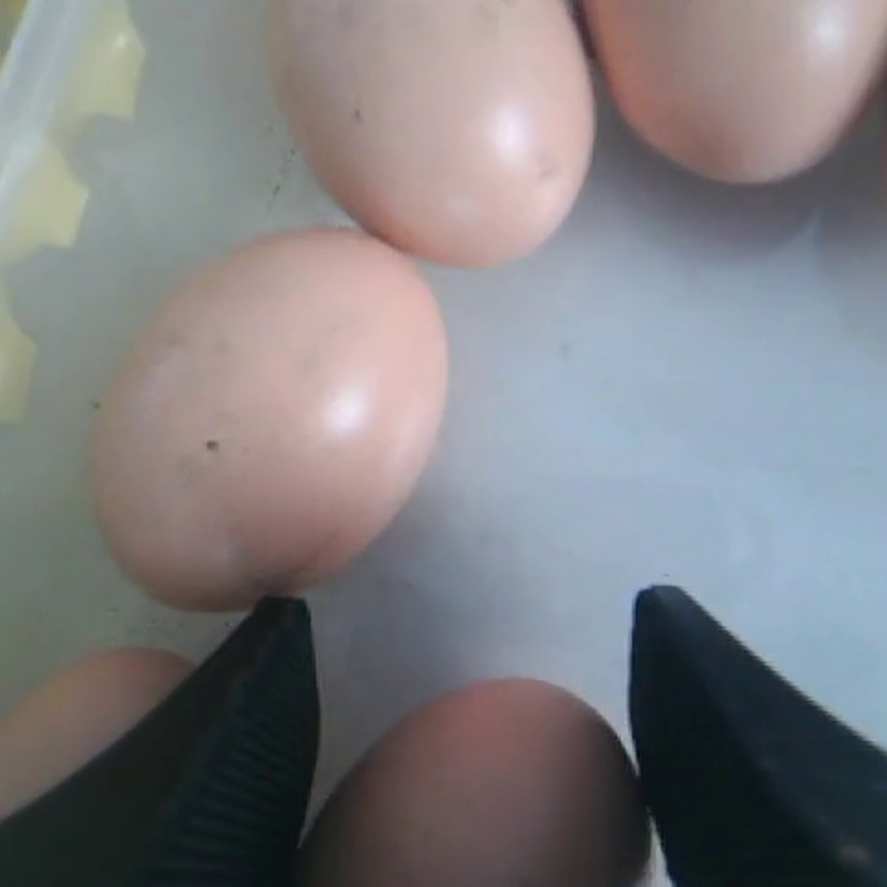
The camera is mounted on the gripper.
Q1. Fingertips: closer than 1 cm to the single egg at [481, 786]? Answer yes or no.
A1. No

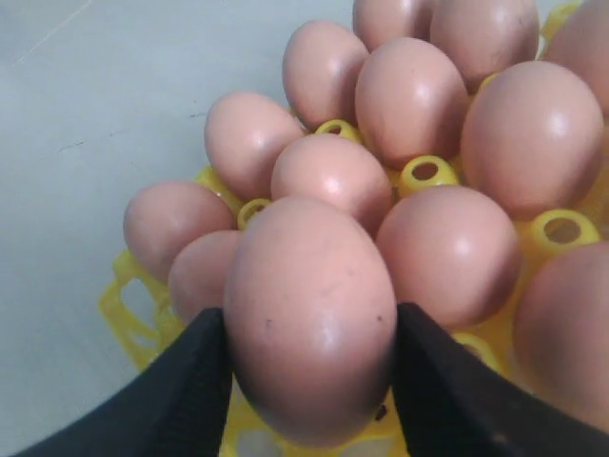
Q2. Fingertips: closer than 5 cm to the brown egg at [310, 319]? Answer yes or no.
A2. Yes

